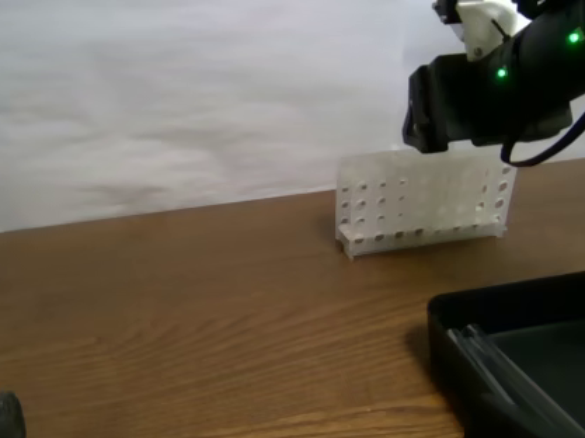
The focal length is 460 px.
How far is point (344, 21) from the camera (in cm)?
54.5
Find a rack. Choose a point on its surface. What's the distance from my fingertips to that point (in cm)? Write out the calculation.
Where the fingertips would meet: pixel (243, 421), depth ≈ 9.7 cm
Rack: pixel (424, 204), depth ≈ 46.7 cm
Forward = object depth - fingertip depth = 46.7 - 9.7 = 37.0 cm
Right of the fingertips ≈ 18.6 cm
Down from the fingertips ≈ -8.6 cm
Total distance = sqrt(forward^2 + right^2 + down^2) = sqrt(37.0^2 + 18.6^2 + (-8.6)^2) = 42.3 cm
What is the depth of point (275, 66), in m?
0.559
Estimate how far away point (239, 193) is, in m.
0.636
